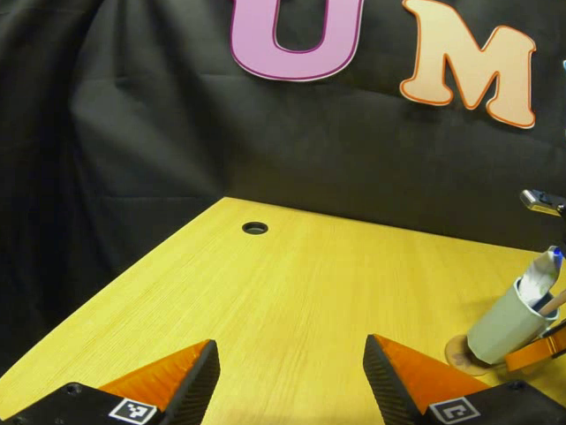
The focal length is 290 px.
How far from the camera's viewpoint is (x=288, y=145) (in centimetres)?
61.5

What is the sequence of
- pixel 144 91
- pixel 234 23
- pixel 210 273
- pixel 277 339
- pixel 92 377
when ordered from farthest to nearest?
pixel 144 91, pixel 234 23, pixel 210 273, pixel 277 339, pixel 92 377

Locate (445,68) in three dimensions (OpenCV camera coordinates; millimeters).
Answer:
(337, -350, 450)

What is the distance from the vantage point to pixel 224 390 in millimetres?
223

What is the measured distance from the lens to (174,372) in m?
0.098

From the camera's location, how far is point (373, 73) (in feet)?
1.634

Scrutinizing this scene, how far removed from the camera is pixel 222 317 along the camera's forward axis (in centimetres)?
32.4

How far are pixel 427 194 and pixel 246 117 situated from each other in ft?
1.509

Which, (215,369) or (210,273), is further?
(210,273)

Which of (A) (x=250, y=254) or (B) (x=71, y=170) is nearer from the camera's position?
(A) (x=250, y=254)

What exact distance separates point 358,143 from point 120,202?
2.136 feet

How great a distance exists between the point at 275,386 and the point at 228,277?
0.674ft

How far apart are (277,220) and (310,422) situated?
18.41 inches

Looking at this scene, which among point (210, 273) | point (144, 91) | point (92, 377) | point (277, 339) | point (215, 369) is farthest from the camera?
point (144, 91)

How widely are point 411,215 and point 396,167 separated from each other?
14.0 cm

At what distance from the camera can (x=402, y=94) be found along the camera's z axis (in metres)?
0.504

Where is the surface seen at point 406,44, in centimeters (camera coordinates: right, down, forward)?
(25.1, -40.1, 44.8)

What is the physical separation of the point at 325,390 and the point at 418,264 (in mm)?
358

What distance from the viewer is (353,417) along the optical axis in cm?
19.9

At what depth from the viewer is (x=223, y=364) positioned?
0.256m

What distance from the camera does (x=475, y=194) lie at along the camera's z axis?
0.559 m

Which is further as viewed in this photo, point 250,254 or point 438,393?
point 250,254

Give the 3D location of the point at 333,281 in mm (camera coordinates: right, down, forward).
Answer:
(78, 122, 423)
